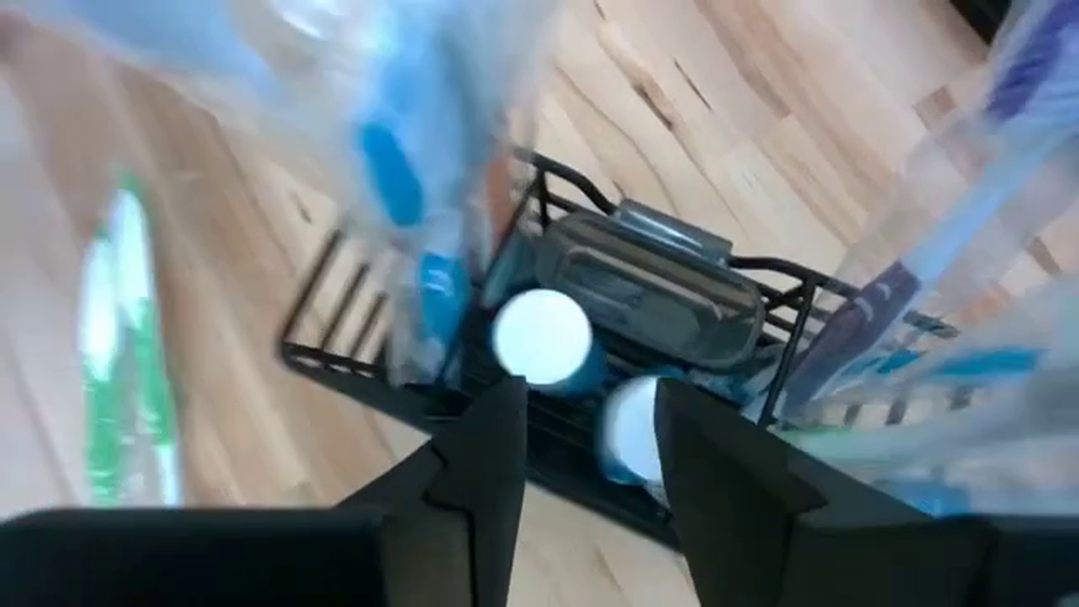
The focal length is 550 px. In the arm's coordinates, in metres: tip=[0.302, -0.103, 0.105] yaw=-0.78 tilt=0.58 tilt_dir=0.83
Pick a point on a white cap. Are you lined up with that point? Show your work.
White cap: pixel (542, 338)
Where the gripper would land: (574, 414)
Error right in the picture: about -0.011 m
Error up in the picture: about 0.015 m
Picture right, in the arm's axes = (cos(yaw), sin(yaw)) = (cos(-0.78), sin(-0.78)) = (0.711, -0.703)
Picture up, in the arm's axes = (-sin(yaw), cos(yaw)) = (0.703, 0.711)
Move = error right * picture right + error up * picture up = -0.011 * (0.711, -0.703) + 0.015 * (0.703, 0.711) = (0.003, 0.018) m
New position = tip + move = (0.302, -0.103) + (0.003, 0.018) = (0.305, -0.085) m
Distance to move = sqrt(0.003^2 + 0.018^2) = 0.018 m
Lined up (within 0.02 m)? 0.018 < 0.02, so yes
